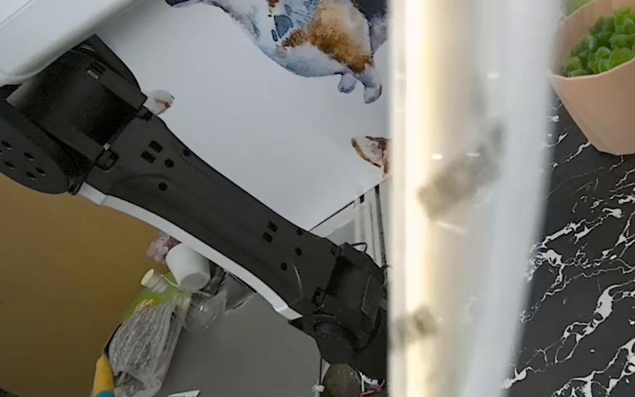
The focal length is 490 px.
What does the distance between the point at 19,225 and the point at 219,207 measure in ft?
2.206

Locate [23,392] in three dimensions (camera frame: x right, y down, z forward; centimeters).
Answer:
(-58.9, 37.9, 118.8)

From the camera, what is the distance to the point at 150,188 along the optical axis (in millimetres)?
397

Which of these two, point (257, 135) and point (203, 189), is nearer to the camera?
point (203, 189)

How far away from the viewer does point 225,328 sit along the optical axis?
0.825 m

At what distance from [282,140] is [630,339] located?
53.6 centimetres

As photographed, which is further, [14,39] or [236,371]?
[236,371]

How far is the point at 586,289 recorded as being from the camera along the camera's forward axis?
0.426 m

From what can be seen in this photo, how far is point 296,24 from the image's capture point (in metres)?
0.654

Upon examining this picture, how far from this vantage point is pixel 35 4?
0.266 m

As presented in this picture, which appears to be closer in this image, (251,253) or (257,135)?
(251,253)

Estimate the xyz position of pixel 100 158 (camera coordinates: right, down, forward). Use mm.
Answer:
(-141, -25, 379)

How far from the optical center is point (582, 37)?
48.1 centimetres

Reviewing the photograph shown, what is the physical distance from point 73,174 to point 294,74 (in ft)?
1.248

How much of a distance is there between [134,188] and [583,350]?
385mm

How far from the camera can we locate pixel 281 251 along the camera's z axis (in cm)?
43.6

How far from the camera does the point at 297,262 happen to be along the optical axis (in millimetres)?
442
